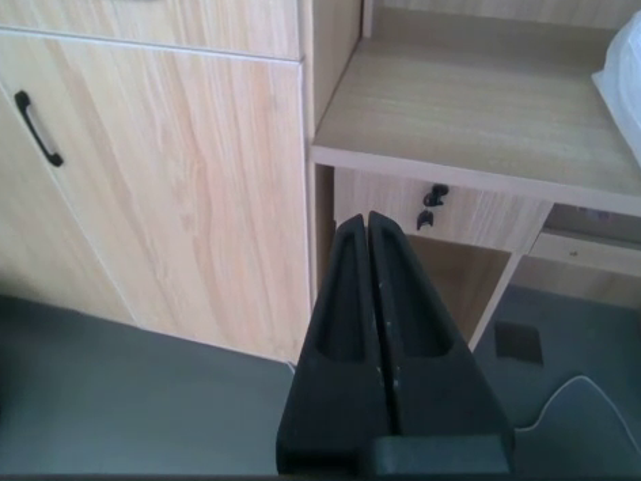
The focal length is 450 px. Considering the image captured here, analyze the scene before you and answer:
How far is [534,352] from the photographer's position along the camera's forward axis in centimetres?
103.0

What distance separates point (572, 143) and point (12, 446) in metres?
1.11

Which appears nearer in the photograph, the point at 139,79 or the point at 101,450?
the point at 139,79

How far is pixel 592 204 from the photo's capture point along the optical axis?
1.643ft

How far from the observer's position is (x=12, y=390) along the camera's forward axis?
3.118 ft

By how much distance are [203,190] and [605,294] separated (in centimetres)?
100.6

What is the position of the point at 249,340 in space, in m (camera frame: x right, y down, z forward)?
(-0.143, 0.206, 0.912)

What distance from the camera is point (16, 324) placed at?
105.2 centimetres

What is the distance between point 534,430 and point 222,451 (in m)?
0.65

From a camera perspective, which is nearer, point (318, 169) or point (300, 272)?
point (318, 169)

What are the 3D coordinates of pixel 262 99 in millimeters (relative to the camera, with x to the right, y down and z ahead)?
(-63, -157, 506)

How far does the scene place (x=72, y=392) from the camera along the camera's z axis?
3.115 feet

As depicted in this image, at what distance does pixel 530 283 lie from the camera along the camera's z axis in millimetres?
1134

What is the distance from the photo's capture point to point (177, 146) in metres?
0.58

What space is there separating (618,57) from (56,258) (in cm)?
95.7

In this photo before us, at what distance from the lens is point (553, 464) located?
2.898 ft

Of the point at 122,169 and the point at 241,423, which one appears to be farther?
the point at 241,423
